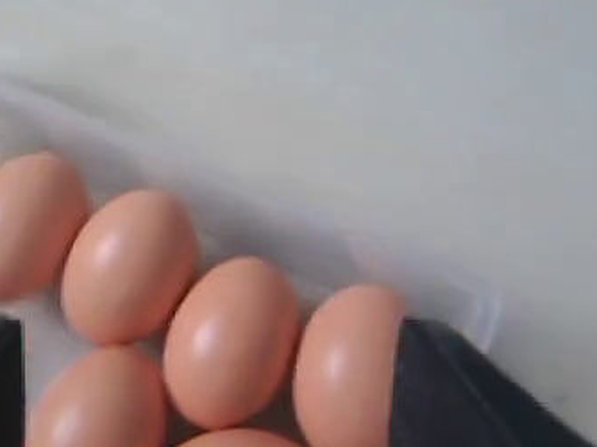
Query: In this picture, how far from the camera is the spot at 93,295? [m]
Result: about 0.286 m
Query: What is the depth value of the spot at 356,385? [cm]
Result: about 27.3 cm
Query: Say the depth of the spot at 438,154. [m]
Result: about 0.344 m
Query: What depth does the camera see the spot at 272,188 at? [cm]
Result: about 34.3 cm
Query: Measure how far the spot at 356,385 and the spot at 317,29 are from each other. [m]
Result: about 0.158 m
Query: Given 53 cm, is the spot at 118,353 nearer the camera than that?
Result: yes
